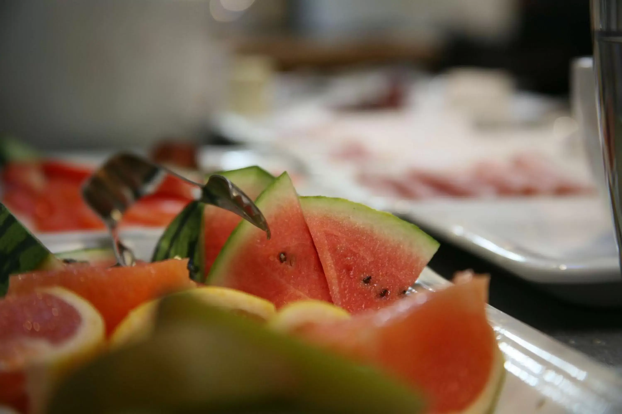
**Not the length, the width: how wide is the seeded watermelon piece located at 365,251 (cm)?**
~7.4 cm

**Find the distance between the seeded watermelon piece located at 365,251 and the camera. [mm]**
~507 mm

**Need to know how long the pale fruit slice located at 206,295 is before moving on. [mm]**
~75 mm

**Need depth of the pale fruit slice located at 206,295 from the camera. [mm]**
~436 mm

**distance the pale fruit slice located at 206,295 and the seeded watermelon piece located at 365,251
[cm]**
~10.8 cm

